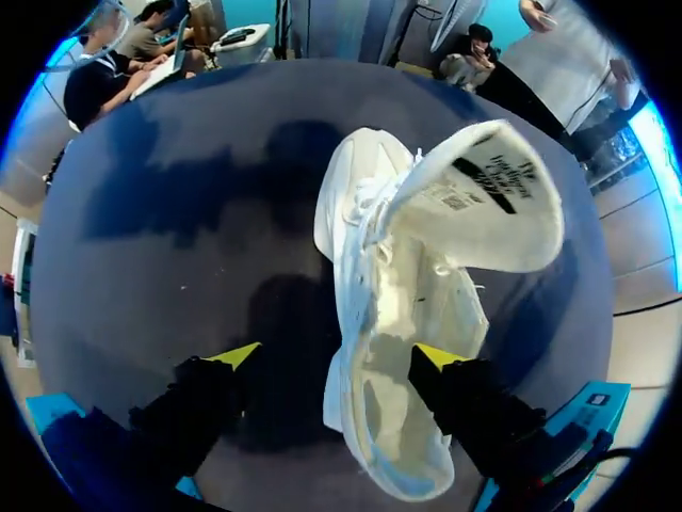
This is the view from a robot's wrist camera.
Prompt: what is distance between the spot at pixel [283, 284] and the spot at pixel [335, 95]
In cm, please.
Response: 26.6

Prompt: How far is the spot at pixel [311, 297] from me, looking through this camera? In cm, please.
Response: 19.8

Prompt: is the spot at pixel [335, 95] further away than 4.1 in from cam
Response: Yes

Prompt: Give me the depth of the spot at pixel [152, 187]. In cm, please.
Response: 20.4

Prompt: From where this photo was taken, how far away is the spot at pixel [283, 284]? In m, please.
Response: 0.198

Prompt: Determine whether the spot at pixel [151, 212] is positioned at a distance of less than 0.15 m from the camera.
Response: No

